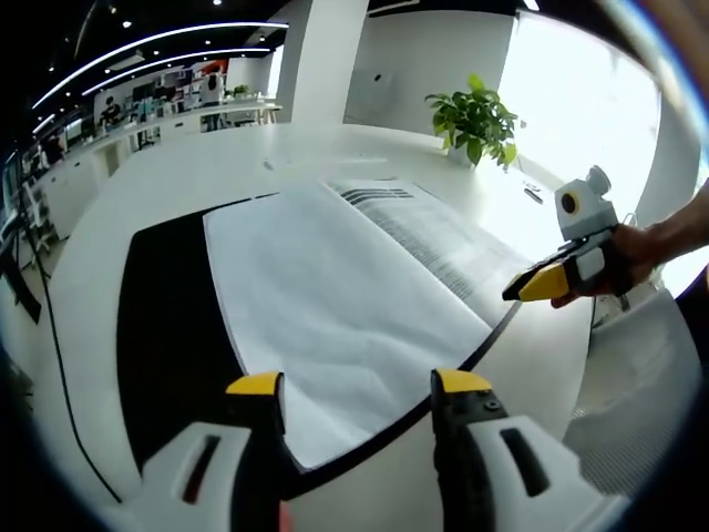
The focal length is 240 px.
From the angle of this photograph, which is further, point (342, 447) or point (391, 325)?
point (391, 325)

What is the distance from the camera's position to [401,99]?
2436 millimetres

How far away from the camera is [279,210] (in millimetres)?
276

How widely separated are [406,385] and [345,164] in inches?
17.43

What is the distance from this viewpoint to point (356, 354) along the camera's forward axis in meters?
0.154

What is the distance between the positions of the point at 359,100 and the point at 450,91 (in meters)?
1.451

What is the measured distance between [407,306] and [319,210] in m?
0.164

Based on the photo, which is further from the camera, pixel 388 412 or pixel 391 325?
pixel 391 325

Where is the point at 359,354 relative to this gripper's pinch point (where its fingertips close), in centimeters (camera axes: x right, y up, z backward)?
(-0.2, -0.3, -3.9)

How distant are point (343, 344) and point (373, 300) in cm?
4.8

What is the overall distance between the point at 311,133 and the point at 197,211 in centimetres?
59.6

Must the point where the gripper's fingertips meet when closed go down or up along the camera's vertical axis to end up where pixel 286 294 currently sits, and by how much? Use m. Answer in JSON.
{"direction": "up", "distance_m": 0.035}

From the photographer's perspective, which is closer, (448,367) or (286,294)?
(448,367)

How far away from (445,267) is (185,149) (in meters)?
0.745

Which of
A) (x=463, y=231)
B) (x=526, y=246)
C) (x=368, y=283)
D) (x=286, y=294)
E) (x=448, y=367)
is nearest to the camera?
(x=448, y=367)

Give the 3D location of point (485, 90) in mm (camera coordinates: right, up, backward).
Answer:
(479, 658, -590)

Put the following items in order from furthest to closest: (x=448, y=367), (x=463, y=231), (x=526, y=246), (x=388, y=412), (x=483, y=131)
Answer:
(x=483, y=131) → (x=526, y=246) → (x=463, y=231) → (x=448, y=367) → (x=388, y=412)

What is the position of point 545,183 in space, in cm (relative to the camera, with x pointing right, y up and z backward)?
(177.9, 78.1, -157.9)

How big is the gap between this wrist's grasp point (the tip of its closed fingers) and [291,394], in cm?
5.0

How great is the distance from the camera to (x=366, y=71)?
254.3 cm

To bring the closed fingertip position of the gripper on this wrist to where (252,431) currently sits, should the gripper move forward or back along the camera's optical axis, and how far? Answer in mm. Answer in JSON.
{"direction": "back", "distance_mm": 59}

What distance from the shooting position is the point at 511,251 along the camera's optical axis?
0.959 ft

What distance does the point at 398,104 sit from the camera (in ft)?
8.230

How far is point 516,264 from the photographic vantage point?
0.881 feet

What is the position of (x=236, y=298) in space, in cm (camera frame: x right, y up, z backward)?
(-9.9, -2.7, -17.2)

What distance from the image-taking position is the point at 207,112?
1.459 metres

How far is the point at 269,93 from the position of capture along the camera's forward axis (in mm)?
4311
